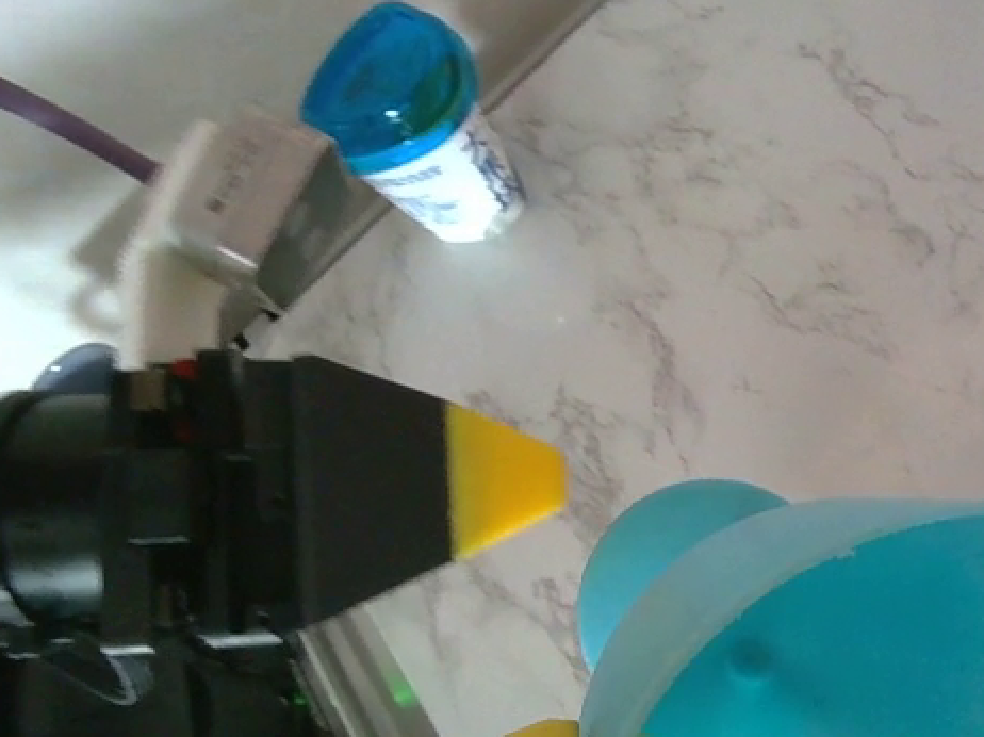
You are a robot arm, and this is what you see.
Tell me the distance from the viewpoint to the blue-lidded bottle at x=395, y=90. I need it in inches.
That's 16.8 inches.
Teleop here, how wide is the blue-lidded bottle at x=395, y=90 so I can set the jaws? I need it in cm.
7.5 centimeters or so.
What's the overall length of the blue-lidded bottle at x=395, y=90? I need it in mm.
Around 127 millimeters, longest side.
